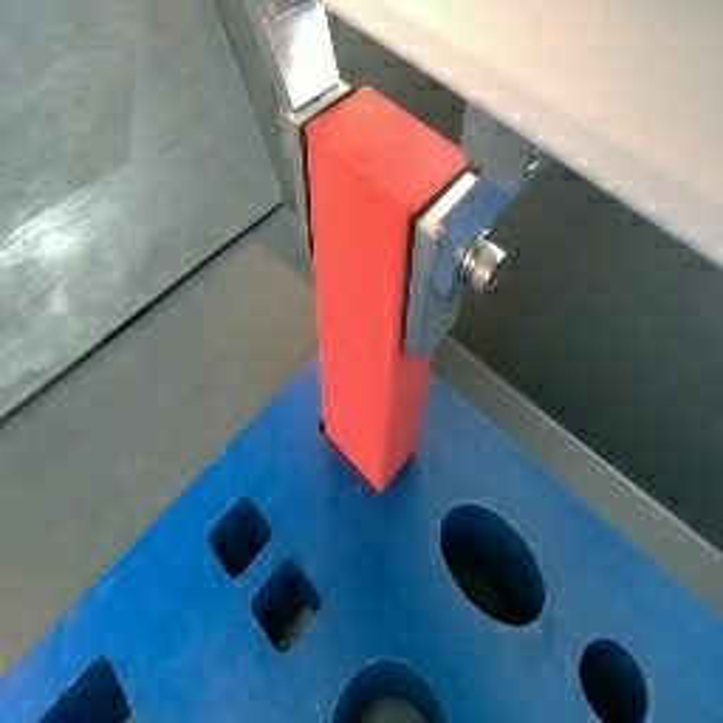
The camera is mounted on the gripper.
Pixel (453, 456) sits 21.0 cm from the camera.
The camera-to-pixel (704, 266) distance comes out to 20.2 cm.
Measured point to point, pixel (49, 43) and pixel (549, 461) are 41.6 cm apart.
